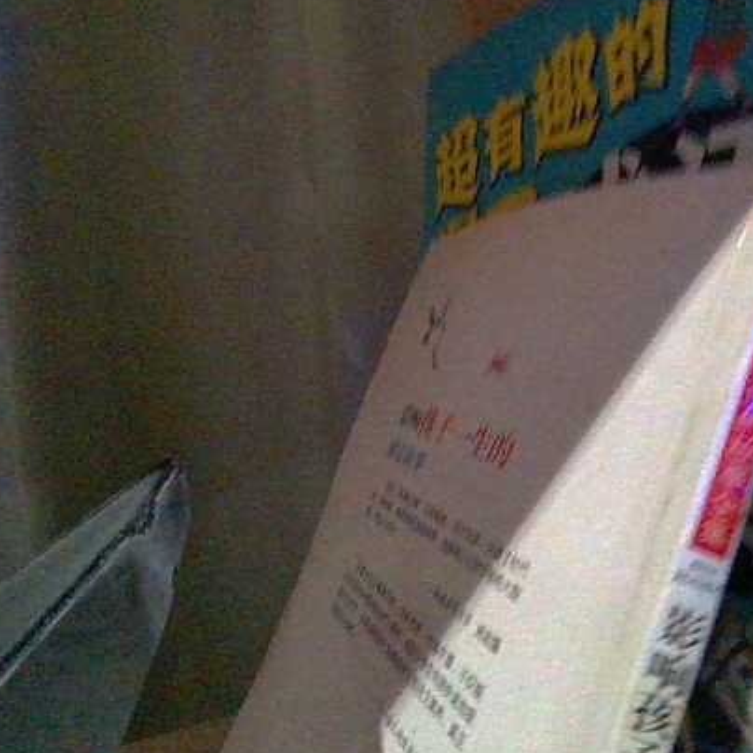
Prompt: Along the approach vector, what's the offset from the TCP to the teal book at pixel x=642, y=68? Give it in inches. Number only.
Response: 3.6

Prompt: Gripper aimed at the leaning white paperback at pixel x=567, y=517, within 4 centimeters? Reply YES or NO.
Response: YES

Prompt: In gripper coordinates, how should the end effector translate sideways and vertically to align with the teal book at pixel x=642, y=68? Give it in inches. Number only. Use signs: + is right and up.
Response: +1.6, +1.6

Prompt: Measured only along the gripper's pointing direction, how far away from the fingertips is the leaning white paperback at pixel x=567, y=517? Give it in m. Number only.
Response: 0.015

